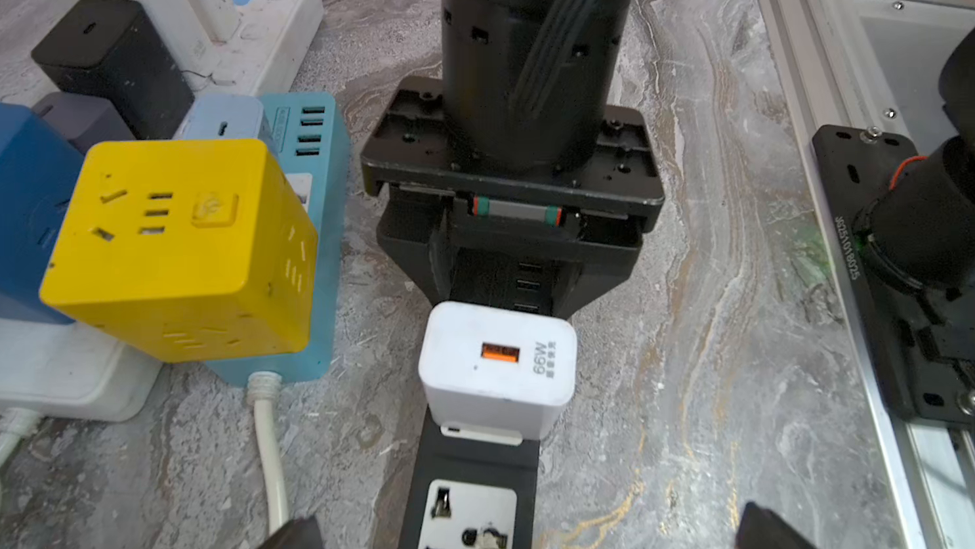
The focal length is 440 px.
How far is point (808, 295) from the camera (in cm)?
26.1
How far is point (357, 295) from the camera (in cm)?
23.7
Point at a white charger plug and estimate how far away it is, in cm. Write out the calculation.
Location: (497, 368)
Endpoints: (419, 362), (575, 382)
Apparent span = sqrt((575 - 419)**2 + (382 - 362)**2) = 157 px
Physical span ~ 5.0 cm
Distance = focal length * physical span / apparent span = 440 * 5.0 / 157 = 14.0 cm
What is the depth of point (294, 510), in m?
0.188
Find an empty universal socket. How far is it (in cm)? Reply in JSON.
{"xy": [462, 539], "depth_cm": 16.8}
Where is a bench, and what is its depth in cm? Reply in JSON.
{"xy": [695, 301], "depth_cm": 25.3}
